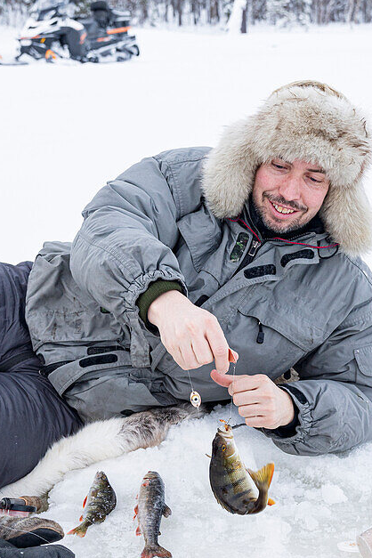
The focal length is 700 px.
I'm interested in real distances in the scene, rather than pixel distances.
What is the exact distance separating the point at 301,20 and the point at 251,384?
47086 millimetres

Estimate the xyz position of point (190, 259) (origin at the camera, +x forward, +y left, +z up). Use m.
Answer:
(3.05, -0.02, 0.08)

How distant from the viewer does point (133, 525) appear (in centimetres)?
254

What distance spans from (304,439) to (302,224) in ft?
2.93

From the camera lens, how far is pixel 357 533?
2537 mm

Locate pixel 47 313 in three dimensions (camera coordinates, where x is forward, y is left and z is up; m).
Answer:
(3.15, 0.61, -0.15)

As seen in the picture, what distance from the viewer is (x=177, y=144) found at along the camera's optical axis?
8471 millimetres

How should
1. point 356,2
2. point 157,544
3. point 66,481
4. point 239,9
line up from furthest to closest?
point 356,2 → point 239,9 → point 66,481 → point 157,544

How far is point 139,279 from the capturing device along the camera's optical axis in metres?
2.48

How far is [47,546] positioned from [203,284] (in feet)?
4.08

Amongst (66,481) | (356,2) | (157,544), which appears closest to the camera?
(157,544)

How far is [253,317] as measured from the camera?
9.67 ft

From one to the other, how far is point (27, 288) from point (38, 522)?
46.3 inches

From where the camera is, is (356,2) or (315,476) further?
(356,2)

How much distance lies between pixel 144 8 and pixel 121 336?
43601 millimetres

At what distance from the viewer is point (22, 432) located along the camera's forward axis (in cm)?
289

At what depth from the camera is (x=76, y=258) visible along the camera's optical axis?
280 centimetres

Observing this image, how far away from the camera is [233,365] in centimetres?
304

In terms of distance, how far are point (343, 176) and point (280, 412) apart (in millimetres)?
1017

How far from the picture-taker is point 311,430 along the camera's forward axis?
9.08 feet

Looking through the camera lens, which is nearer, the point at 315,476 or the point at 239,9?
the point at 315,476

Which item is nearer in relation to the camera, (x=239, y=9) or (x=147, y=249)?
(x=147, y=249)

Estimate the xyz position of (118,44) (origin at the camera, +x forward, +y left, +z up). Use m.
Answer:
(15.91, 1.51, 5.28)
